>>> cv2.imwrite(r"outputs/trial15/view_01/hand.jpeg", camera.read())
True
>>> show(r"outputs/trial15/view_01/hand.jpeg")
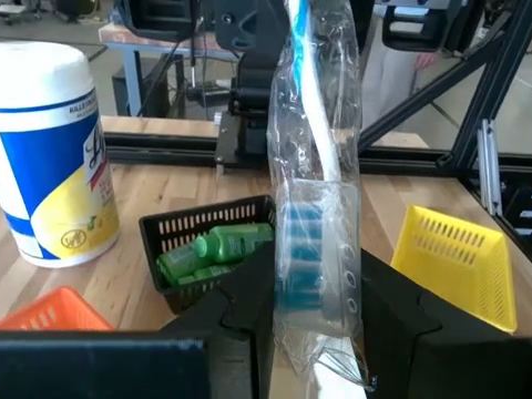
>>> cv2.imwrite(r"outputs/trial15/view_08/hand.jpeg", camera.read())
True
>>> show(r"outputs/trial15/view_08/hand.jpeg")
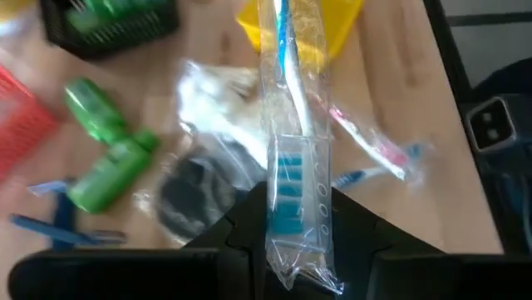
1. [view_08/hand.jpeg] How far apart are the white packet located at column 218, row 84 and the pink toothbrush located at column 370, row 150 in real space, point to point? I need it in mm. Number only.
179
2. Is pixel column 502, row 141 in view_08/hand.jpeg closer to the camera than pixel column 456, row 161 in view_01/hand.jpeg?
yes
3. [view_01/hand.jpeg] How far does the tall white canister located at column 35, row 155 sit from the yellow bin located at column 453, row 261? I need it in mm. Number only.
474
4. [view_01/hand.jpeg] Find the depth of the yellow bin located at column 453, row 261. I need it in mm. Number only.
445
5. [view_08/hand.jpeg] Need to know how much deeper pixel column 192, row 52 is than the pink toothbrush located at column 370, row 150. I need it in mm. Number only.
73
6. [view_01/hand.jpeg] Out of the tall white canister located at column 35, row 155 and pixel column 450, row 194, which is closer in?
tall white canister located at column 35, row 155
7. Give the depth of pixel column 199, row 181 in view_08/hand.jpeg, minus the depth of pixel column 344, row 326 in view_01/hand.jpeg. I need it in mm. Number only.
187
